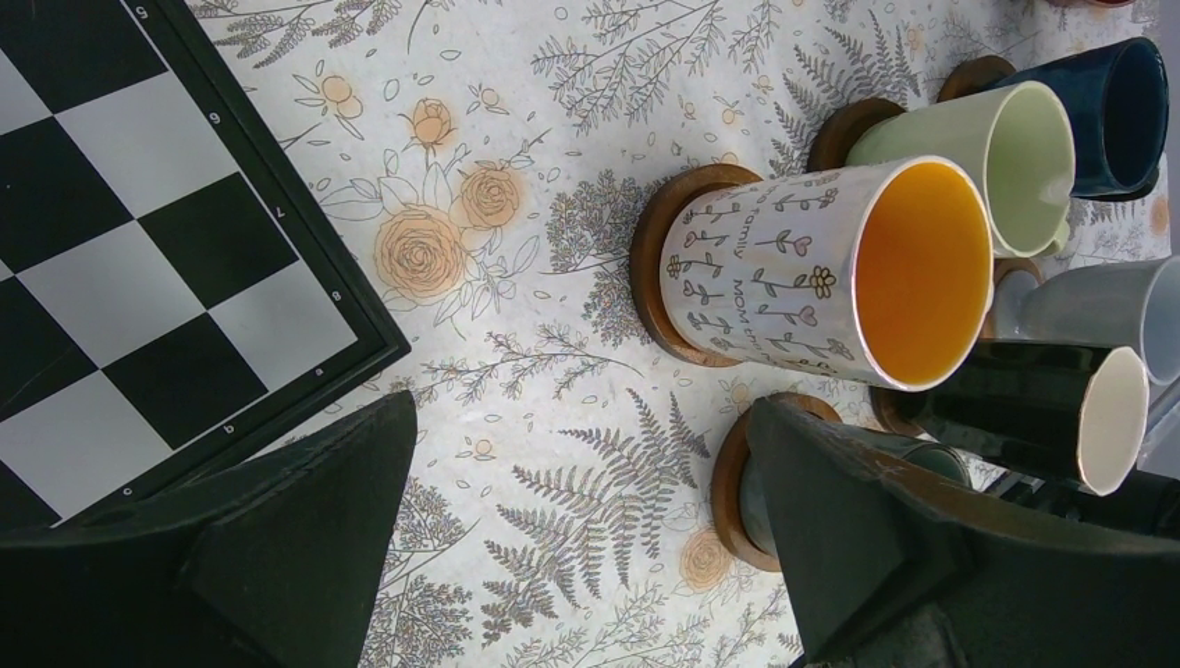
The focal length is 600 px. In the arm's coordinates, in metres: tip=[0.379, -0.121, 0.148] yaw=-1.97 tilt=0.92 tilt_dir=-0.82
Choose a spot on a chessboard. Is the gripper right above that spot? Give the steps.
Chessboard: pixel (127, 279)
Going straight down, the gripper lands at: (445, 366)
Error right in the picture ≈ -0.110 m
Error up in the picture ≈ 0.036 m
Picture right, in the arm's axes = (cos(yaw), sin(yaw)) = (cos(-1.97), sin(-1.97)) = (-0.389, -0.921)
Picture up, in the arm's axes = (-sin(yaw), cos(yaw)) = (0.921, -0.389)
Move = error right × picture right + error up × picture up = -0.110 × (-0.389, -0.921) + 0.036 × (0.921, -0.389) = (0.076, 0.087) m
New position = tip + move = (0.379, -0.121) + (0.076, 0.087) = (0.455, -0.034) m
Distance to move = √(0.076² + 0.087²) = 0.116 m
Lined up (within 0.02 m)? 0.116 ≥ 0.02, so no
